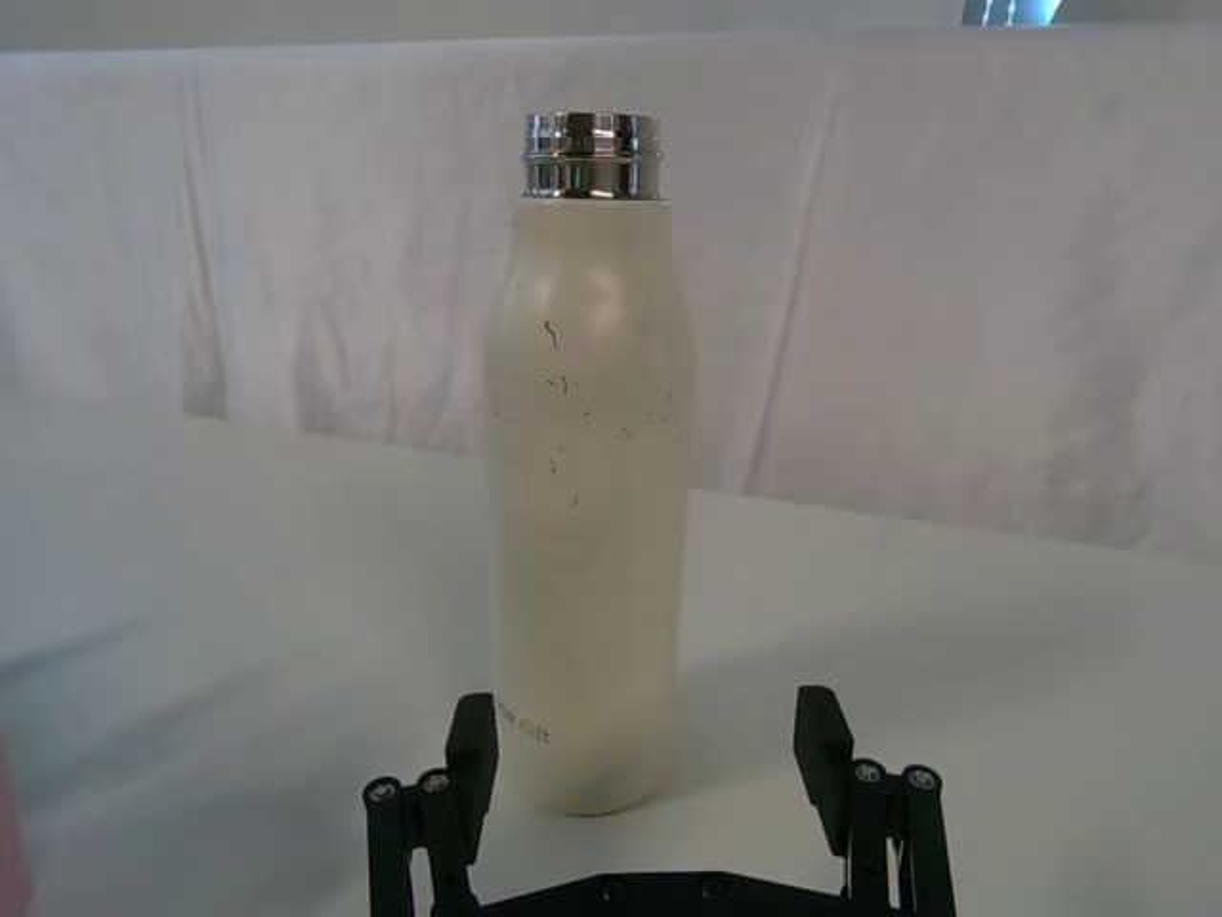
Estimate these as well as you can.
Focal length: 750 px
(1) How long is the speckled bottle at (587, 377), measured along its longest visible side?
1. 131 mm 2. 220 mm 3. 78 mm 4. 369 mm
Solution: 2
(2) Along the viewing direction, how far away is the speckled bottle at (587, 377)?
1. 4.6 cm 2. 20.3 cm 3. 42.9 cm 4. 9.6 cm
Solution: 2
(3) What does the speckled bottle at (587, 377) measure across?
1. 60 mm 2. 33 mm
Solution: 1
